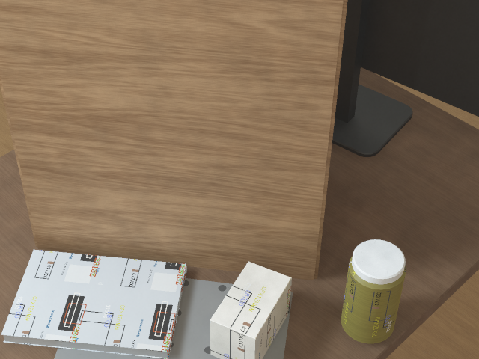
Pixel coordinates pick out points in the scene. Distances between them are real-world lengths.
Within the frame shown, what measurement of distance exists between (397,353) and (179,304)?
1.212 meters

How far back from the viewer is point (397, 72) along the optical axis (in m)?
1.507

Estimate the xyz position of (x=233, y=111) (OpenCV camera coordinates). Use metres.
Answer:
(-0.007, -0.088, 1.148)

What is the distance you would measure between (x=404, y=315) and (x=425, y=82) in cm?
40.8

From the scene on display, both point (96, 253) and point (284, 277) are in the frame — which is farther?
point (96, 253)

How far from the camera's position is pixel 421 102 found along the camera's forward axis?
5.486 feet

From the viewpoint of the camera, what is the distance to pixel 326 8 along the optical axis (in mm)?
1023

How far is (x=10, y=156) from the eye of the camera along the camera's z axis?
1.551 meters

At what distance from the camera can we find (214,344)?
1.230 meters

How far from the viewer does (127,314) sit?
1.280 metres

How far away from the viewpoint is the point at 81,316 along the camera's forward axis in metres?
1.276

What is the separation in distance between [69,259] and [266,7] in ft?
1.774

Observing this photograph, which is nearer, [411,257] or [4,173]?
[411,257]

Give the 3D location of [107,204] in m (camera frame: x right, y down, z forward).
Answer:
(-0.194, 0.037, 1.303)

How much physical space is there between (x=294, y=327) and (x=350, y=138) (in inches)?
16.79

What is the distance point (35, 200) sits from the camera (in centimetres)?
131.8

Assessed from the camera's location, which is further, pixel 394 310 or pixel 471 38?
pixel 471 38
